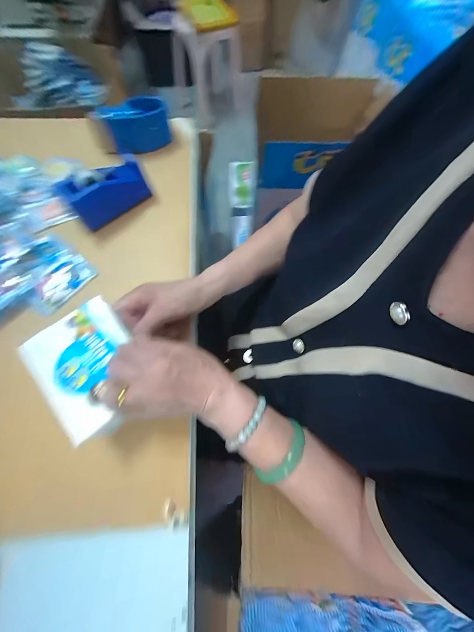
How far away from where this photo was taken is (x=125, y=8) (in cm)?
125.5

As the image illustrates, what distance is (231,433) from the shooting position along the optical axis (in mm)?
250

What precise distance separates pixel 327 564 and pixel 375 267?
464 mm

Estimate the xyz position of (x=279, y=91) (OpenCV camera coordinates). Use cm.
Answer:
(10.2, -54.0, 53.9)

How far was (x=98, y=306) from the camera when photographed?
0.962 feet

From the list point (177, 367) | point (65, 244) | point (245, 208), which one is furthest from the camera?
point (245, 208)

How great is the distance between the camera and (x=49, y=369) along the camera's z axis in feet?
0.854

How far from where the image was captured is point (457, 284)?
14.5 cm

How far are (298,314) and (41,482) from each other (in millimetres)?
367

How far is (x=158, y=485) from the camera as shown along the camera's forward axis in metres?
0.275

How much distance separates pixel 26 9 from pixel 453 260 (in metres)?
1.655

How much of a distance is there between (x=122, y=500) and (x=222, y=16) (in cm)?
182.3

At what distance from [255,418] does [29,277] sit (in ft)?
1.374

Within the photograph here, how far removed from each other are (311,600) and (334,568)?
0.061 metres

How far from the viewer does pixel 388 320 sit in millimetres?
181

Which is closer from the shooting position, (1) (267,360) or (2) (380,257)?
(2) (380,257)

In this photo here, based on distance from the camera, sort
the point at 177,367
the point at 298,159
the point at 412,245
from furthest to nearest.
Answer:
the point at 298,159, the point at 177,367, the point at 412,245

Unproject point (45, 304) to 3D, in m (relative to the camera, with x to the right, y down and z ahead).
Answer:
(-0.305, -0.018, 0.357)

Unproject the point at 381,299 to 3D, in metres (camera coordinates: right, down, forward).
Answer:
(0.119, -0.014, 0.185)

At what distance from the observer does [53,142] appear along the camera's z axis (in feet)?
1.817

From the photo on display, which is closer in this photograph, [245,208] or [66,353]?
[66,353]

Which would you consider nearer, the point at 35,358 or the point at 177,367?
the point at 177,367

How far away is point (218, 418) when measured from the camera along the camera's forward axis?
0.833 ft
